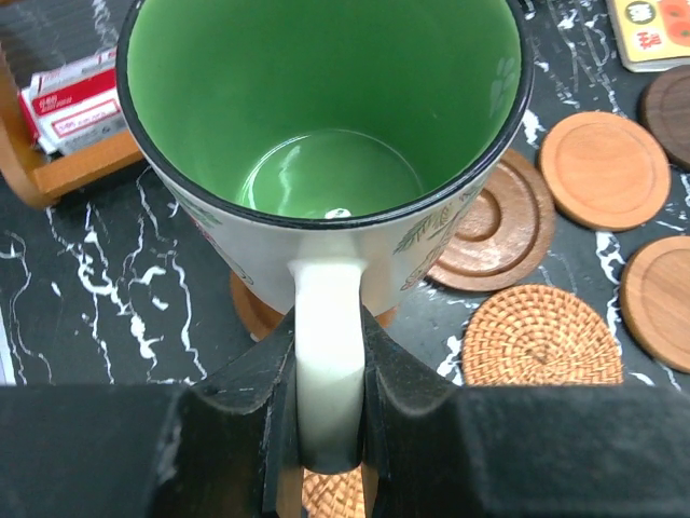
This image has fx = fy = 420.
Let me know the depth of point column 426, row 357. Approx. 0.263 m
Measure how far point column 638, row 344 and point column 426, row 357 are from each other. Approx. 0.137 m
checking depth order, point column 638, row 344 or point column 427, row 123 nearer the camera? Point column 427, row 123
